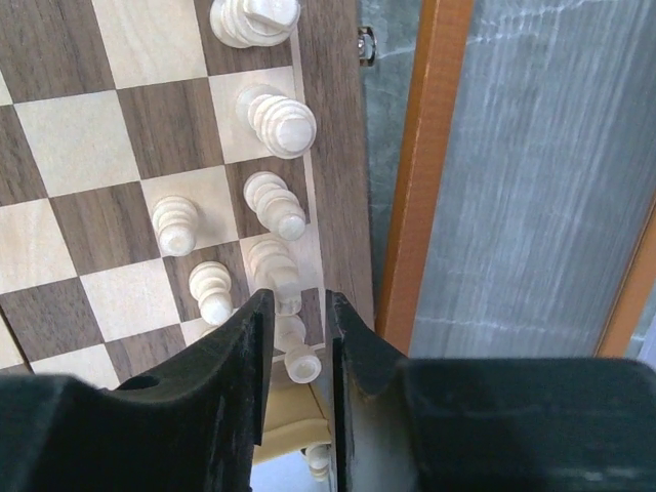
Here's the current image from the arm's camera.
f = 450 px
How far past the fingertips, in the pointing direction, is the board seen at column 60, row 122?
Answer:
~38 mm.
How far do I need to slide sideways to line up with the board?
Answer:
Left by 77 mm.
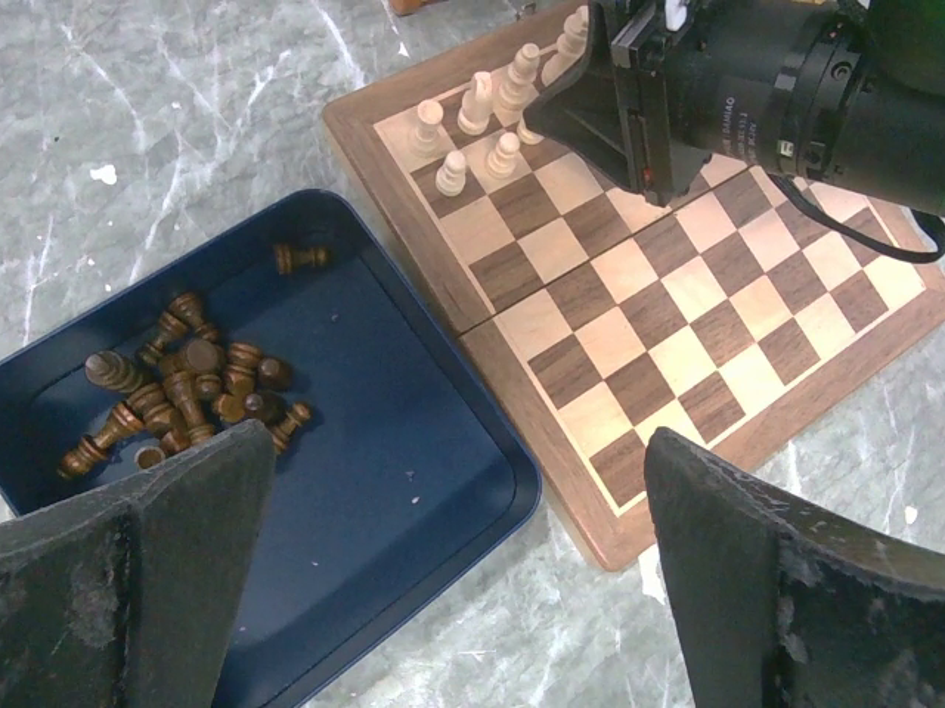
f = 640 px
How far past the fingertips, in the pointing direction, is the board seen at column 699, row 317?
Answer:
~164 mm.
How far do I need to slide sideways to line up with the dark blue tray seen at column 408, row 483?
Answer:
Left by 33 mm.
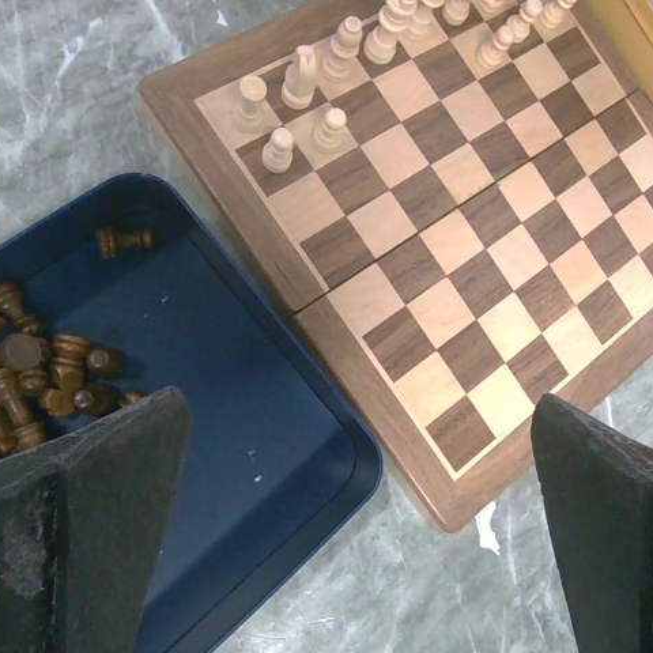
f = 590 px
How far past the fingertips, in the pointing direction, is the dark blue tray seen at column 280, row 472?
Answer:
~57 mm.
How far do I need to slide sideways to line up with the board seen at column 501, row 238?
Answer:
Right by 75 mm.
